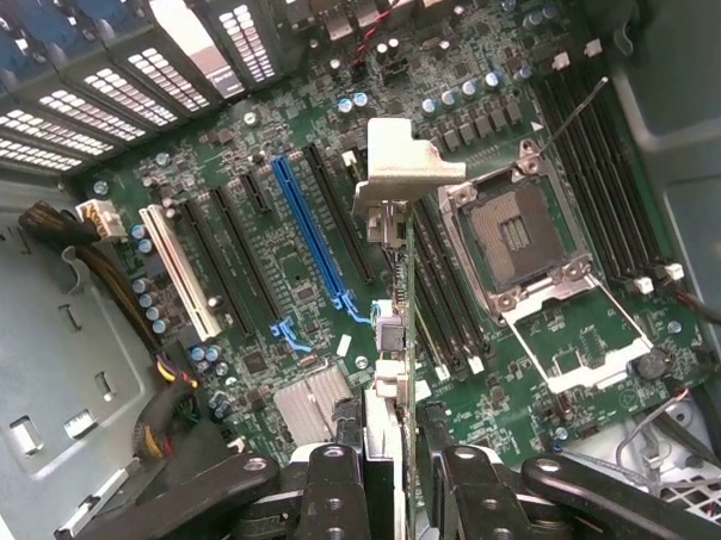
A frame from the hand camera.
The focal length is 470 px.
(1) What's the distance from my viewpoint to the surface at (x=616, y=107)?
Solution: 29.1 cm
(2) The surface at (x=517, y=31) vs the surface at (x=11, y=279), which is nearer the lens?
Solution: the surface at (x=11, y=279)
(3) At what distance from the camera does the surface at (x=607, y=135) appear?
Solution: 28.9 cm
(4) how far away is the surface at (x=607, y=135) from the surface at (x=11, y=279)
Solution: 32.9 cm
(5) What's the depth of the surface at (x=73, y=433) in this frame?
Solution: 20.0 cm
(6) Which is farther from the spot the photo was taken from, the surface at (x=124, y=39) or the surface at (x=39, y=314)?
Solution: the surface at (x=39, y=314)
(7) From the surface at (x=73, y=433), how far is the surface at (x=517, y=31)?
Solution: 31.9 cm
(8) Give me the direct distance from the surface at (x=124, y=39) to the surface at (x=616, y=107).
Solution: 27.3 cm
